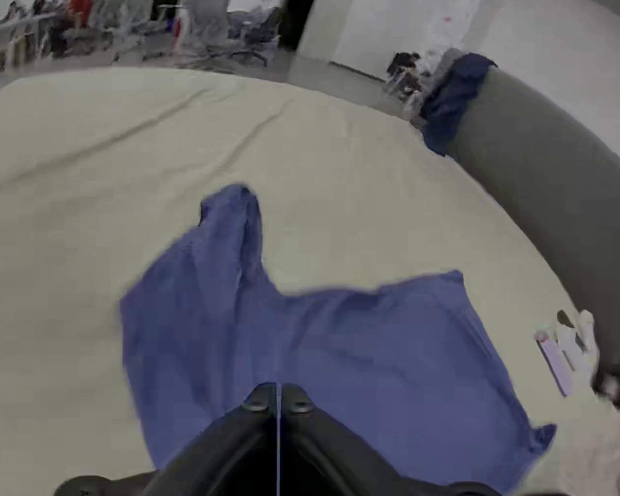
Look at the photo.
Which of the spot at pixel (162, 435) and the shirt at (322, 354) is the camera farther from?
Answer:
The shirt at (322, 354) is more distant.
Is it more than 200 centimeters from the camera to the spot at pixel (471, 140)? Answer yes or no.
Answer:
No.
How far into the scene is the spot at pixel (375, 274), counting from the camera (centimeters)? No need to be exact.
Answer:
It's 42 centimeters away.
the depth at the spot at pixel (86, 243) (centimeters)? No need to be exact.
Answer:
About 28 centimeters.
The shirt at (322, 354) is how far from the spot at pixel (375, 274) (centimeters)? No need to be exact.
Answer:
Roughly 17 centimeters.
